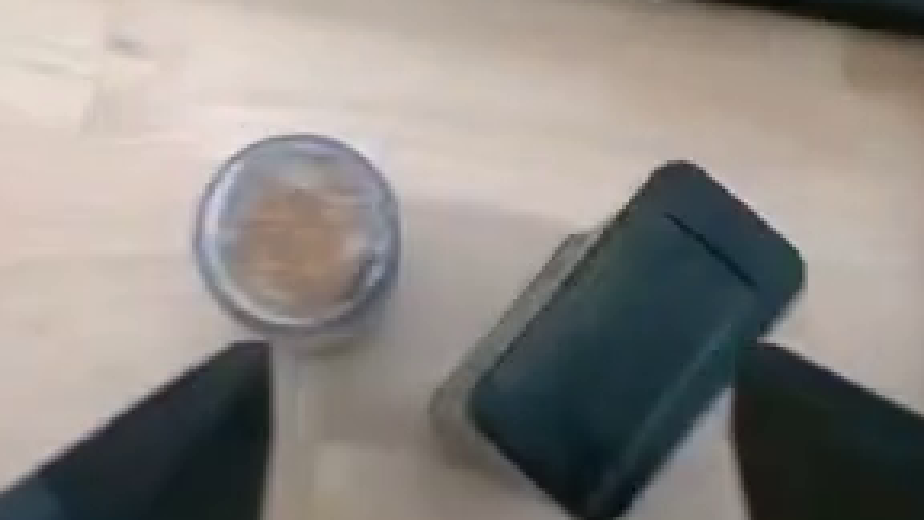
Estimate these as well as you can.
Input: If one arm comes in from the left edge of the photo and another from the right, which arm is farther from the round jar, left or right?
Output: Right.
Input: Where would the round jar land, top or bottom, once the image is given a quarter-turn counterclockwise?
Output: Bottom.
